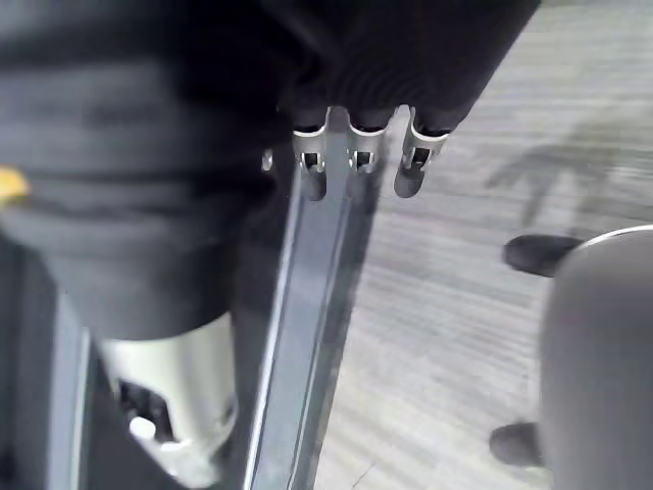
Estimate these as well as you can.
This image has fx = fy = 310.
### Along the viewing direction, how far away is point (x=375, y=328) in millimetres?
699

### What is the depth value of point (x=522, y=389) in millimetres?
542

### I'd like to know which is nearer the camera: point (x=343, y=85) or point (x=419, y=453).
point (x=343, y=85)

